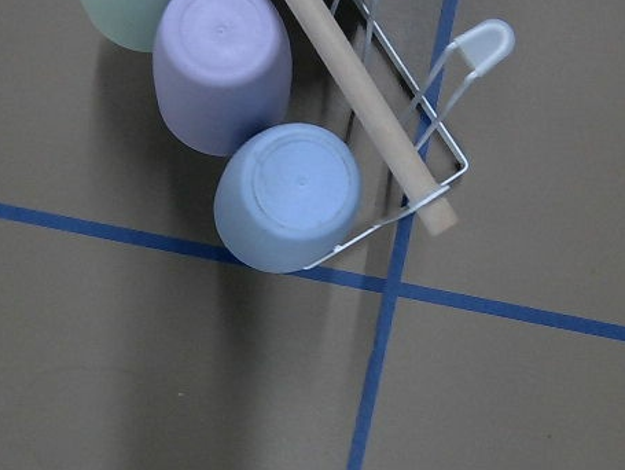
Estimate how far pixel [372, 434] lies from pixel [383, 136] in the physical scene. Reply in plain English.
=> A straight line from pixel [383, 136] to pixel [372, 434] would be 243 mm long.
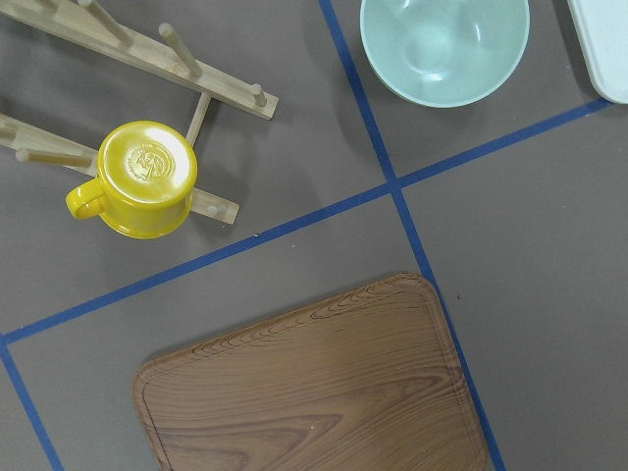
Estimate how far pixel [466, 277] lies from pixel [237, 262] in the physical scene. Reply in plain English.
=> A straight line from pixel [237, 262] to pixel [466, 277] would be 217 mm long.
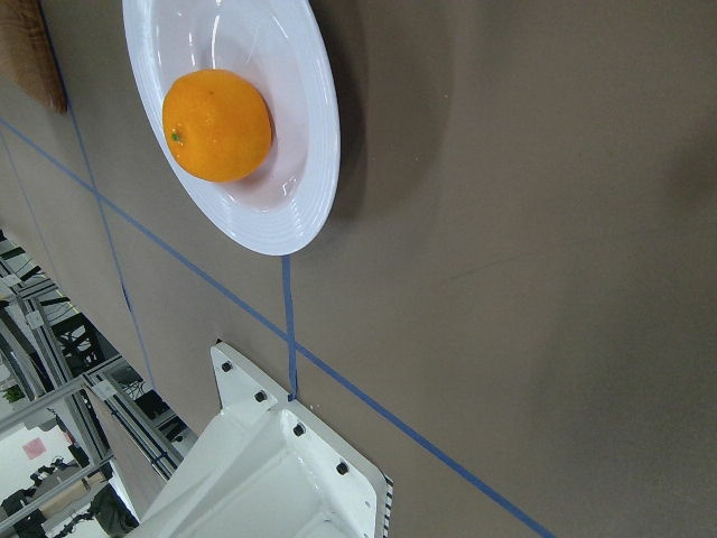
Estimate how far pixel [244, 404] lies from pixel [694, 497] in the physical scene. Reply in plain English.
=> A straight line from pixel [694, 497] to pixel [244, 404] would be 451 mm long.
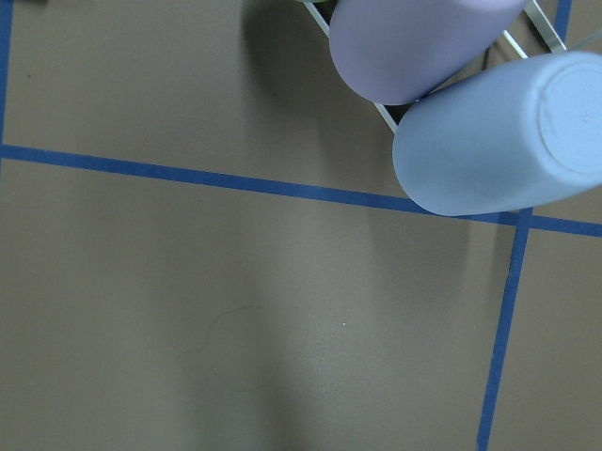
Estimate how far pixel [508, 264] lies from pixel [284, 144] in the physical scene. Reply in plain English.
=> A straight line from pixel [284, 144] to pixel [508, 264] would be 193 mm long.
